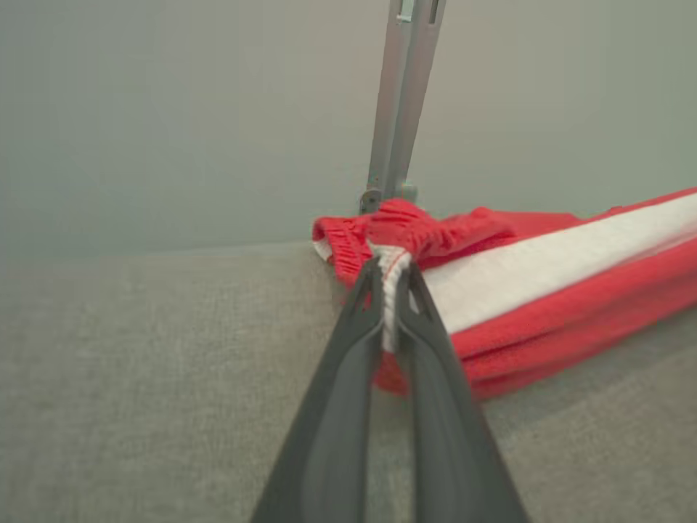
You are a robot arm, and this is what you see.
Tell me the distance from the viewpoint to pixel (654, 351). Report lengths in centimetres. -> It's 17.1 centimetres away.
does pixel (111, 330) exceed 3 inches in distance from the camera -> Yes.
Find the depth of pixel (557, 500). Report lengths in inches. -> 4.5 inches or so.
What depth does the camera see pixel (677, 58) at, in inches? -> Its depth is about 18.3 inches.
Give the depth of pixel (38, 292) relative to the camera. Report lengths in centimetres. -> About 16.4 centimetres.
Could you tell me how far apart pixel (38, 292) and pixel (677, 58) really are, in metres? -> Around 0.771 metres.
